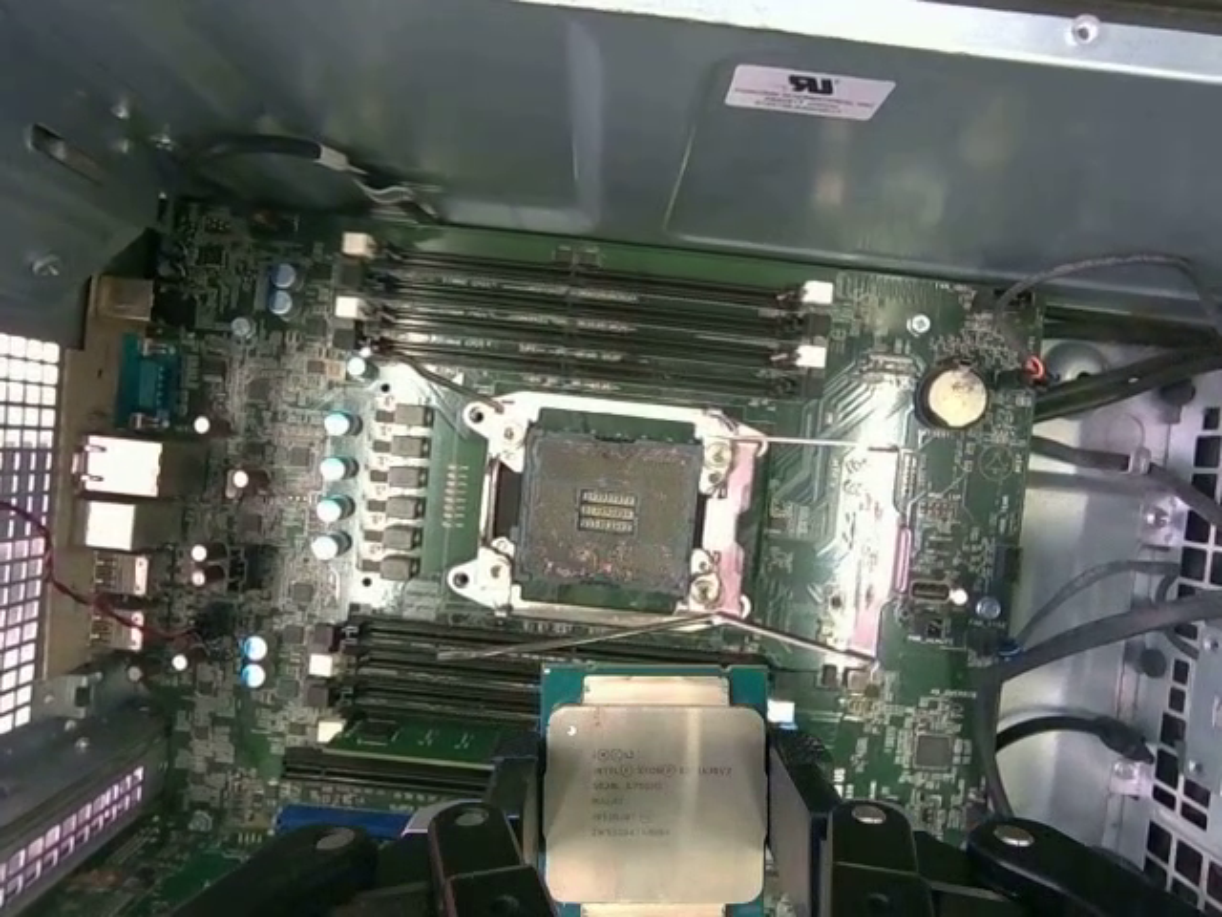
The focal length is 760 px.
1. Please determine how far apart the dark square socket at (596, 512) and the green motherboard at (869, 449) are. [centimetres] Just the number.
9.7
2. Let me know the depth of the dark square socket at (596, 512). [centimetres] Just the number.
25.8
3. Planning a pinch grasp: is the dark square socket at (596, 512) narrower than the 10 cm finger gap?
Yes
4. Work out how far the green motherboard at (869, 449) is from the camera's viewpoint. [centimetres] Just the number.
26.2
